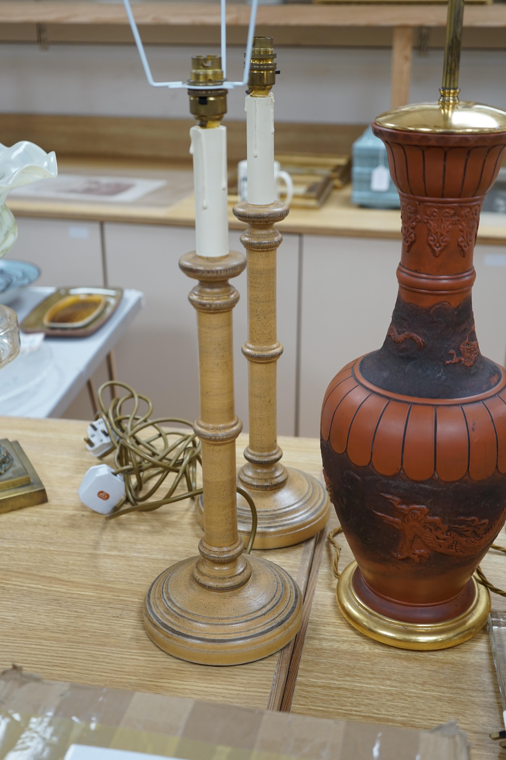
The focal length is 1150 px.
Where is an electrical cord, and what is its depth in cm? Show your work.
Location: (152, 454)
Edge pixels: (98, 389), (246, 553)
Apparent size = sqrt((246 - 98)^2 + (553 - 389)^2) = 221 px
Physical size ≈ 23.9 cm
Distance = focal length * physical size / apparent size = 1150 * 23.9 / 221 = 124.4 cm
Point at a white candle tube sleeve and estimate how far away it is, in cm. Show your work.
Location: (211, 190)
Edge pixels: (208, 129), (212, 255)
Apparent size = sqrt((212 - 208)^2 + (255 - 129)^2) = 126 px
Physical size ≈ 9.9 cm
Distance = focal length * physical size / apparent size = 1150 * 9.9 / 126 = 90.4 cm
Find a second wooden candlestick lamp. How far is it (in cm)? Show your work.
Location: (221, 571)
Edge pixels: (208, 60), (226, 662)
Apparent size = sqrt((226 - 208)^2 + (662 - 60)^2) = 602 px
Physical size ≈ 51.2 cm
Distance = focal length * physical size / apparent size = 1150 * 51.2 / 602 = 97.8 cm
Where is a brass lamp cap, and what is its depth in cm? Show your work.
Location: (204, 96)
Edge pixels: (206, 55), (209, 127)
Apparent size = sqrt((209 - 206)^2 + (127 - 55)^2) = 72 px
Physical size ≈ 5.4 cm
Distance = focal length * physical size / apparent size = 1150 * 5.4 / 72 = 86.2 cm
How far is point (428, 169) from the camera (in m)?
0.899
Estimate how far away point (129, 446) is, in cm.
120.5
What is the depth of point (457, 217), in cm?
92.1
